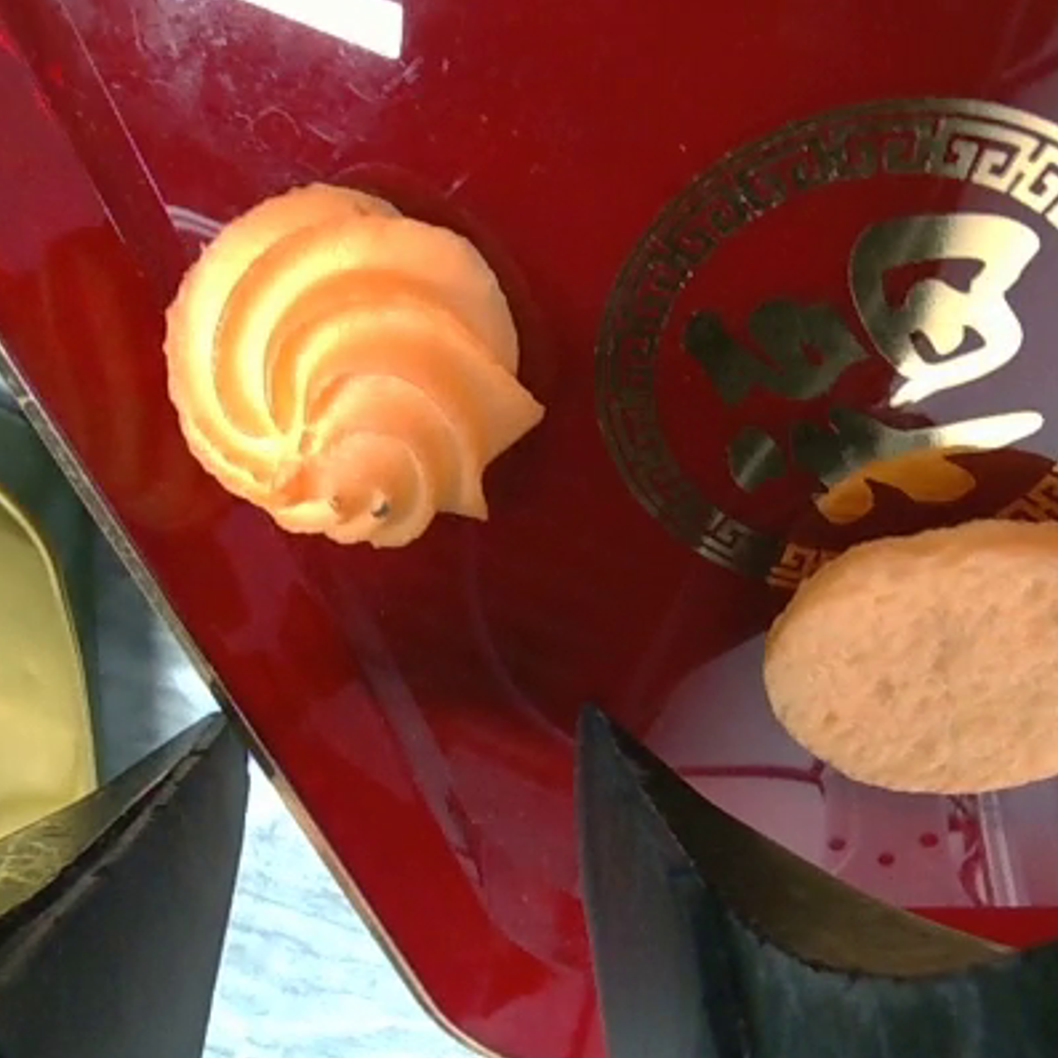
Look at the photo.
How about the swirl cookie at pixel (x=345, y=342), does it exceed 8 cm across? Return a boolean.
False
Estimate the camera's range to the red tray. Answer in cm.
Its depth is about 9.6 cm.
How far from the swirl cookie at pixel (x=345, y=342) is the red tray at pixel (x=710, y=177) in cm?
It's about 3.8 cm.
